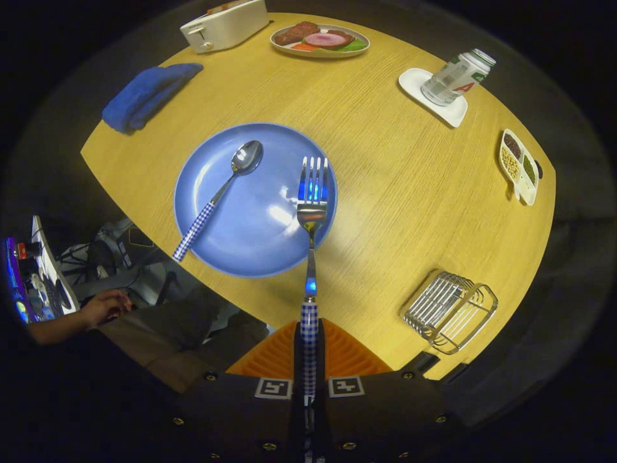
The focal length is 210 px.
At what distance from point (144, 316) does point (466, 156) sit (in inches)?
26.71

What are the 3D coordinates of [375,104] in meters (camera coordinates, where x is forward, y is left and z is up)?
(0.256, -0.101, 0.225)

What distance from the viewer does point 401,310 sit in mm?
258

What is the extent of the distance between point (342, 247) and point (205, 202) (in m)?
0.185

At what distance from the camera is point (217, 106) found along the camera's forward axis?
0.250 m

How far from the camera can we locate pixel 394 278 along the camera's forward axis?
26.3 cm

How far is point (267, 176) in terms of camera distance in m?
0.248

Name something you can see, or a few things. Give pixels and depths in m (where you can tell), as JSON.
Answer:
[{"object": "wire cutlery holder", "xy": [450, 310]}, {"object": "blue plate", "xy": [245, 245], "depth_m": 0.246}, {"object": "can", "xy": [456, 78]}, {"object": "blue cloth", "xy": [149, 95]}, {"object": "fork", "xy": [312, 211]}, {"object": "wooden table", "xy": [395, 186], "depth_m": 0.259}]

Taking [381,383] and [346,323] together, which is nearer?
[381,383]

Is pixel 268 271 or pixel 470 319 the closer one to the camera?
pixel 268 271

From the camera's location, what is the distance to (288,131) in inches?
8.79

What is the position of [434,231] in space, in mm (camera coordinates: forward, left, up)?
(262, -179, 1)

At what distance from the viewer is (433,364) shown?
0.254 m

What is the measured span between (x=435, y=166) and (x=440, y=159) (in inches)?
0.84

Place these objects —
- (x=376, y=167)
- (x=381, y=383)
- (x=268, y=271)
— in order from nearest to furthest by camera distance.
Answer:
(x=381, y=383) < (x=268, y=271) < (x=376, y=167)

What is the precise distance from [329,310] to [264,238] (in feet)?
0.446

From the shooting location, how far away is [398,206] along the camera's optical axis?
25.9 cm

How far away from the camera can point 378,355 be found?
0.864ft
